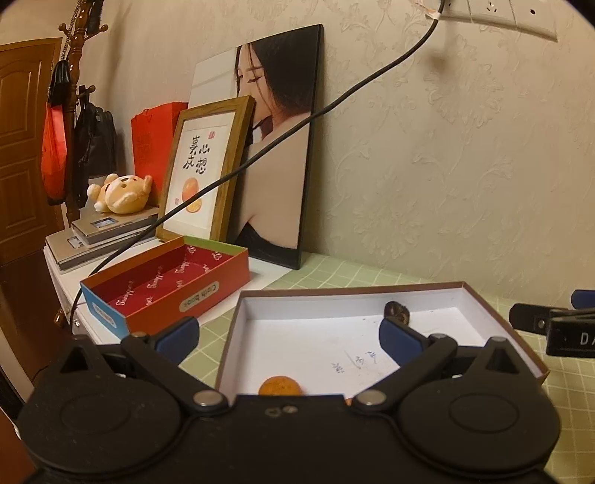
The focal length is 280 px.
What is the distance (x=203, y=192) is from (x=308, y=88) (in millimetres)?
285

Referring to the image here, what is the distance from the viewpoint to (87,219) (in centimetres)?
66.9

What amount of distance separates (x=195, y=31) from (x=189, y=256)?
0.669 metres

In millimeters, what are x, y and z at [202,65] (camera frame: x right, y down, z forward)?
(-241, -507, 596)

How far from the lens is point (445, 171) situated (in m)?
0.407

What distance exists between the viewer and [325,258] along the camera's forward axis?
55.4 cm

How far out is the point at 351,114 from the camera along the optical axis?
46.4 centimetres

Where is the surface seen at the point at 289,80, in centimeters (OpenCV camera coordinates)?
(-0.4, -33.7, 46.5)

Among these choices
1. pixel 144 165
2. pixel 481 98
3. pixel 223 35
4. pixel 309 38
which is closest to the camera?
pixel 481 98

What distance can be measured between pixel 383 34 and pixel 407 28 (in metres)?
0.047

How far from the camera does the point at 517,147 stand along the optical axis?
0.316 m

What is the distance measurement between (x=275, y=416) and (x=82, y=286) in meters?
0.419

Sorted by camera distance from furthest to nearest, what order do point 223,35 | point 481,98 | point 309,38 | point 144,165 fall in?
point 144,165, point 223,35, point 309,38, point 481,98

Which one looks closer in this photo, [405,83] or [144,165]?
[405,83]

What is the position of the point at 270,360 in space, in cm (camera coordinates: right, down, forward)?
(-2.5, 12.2, 29.8)

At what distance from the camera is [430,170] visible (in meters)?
0.422

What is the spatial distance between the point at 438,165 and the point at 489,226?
139 mm

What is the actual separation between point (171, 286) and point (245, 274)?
14.1cm

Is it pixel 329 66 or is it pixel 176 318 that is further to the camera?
pixel 329 66

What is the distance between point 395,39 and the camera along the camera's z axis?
0.359m

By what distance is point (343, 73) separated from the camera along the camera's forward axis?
440 mm

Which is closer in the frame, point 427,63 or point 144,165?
point 427,63

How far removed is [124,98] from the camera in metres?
0.887
